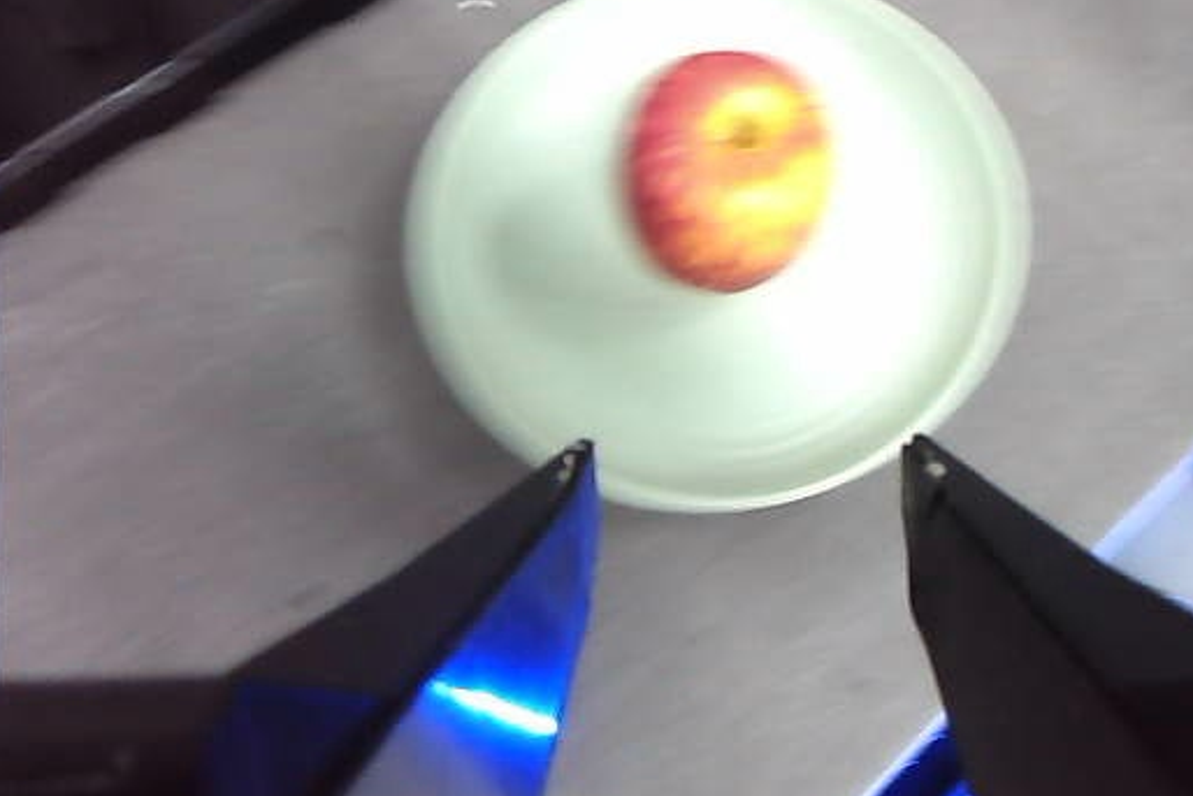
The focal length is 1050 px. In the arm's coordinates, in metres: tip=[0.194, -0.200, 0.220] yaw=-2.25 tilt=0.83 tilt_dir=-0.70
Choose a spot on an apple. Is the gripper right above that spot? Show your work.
Apple: at (729, 142)
Spot straight below the gripper: (742, 667)
Error right in the image ≈ -0.003 m
Error up in the image ≈ 0.144 m
Image right, in the arm's axes = (cos(yaw), sin(yaw)) = (cos(-2.25), sin(-2.25)) = (-0.628, -0.778)
Image up, in the arm's axes = (-sin(yaw), cos(yaw)) = (0.778, -0.628)
Move = error right × image right + error up × image up = -0.003 × (-0.628, -0.778) + 0.144 × (0.778, -0.628) = (0.114, -0.088) m
Target = tip + move = (0.194, -0.200) + (0.114, -0.088) = (0.308, -0.288) m
Distance to move = √(0.114² + (-0.088)²) = 0.144 m
Lined up (within 0.02 m)? 0.144 ≥ 0.02, so no
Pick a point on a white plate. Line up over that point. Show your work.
White plate: at (762, 398)
Spot straight below the gripper: (742, 667)
Error right in the image ≈ 0.007 m
Error up in the image ≈ 0.083 m
Image right, in the arm's axes = (cos(yaw), sin(yaw)) = (cos(-2.25), sin(-2.25)) = (-0.628, -0.778)
Image up, in the arm's axes = (-sin(yaw), cos(yaw)) = (0.778, -0.628)
Move = error right × image right + error up × image up = 0.007 × (-0.628, -0.778) + 0.083 × (0.778, -0.628) = (0.060, -0.058) m
Target = tip + move = (0.194, -0.200) + (0.060, -0.058) = (0.254, -0.258) m
Distance to move = √(0.060² + (-0.058)²) = 0.083 m
Lined up to begin with (within 0.02 m)? 0.083 ≥ 0.02, so no
